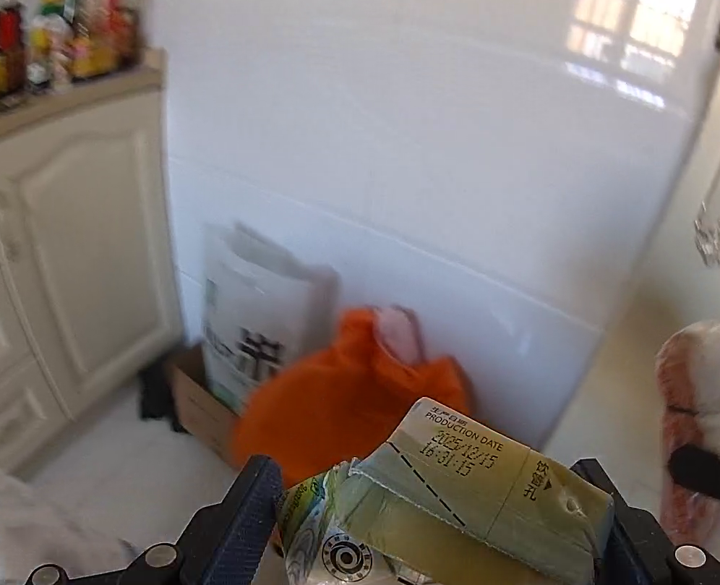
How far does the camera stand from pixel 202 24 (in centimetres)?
69.7

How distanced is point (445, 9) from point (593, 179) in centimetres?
28.3

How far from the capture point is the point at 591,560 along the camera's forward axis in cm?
6.9

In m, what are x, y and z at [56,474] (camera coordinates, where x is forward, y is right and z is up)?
(0.853, -0.771, -0.408)

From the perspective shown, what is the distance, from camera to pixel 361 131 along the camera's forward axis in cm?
62.5

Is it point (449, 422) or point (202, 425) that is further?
point (202, 425)

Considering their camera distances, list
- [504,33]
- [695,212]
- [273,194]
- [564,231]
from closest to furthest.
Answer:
[695,212] < [504,33] < [564,231] < [273,194]

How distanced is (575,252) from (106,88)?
2.889ft

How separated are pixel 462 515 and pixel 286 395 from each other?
578mm

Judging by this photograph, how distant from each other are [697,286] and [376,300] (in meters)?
0.500

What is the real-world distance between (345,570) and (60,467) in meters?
1.156

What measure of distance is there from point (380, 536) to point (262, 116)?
746 millimetres

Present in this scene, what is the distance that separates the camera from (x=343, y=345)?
0.668m

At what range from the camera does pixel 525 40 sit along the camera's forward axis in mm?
445

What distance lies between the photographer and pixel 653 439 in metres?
0.409

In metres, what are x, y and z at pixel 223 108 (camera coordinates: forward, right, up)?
(0.754, -0.257, 0.341)

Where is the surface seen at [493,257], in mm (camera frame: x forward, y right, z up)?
(594, 180, 49)

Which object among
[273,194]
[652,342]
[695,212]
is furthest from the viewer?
[273,194]

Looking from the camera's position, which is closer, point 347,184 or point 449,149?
point 449,149

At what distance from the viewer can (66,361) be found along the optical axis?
2.897 feet

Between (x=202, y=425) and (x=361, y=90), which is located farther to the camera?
(x=202, y=425)

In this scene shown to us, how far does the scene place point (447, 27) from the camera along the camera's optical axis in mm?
488

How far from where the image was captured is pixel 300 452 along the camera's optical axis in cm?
61.2
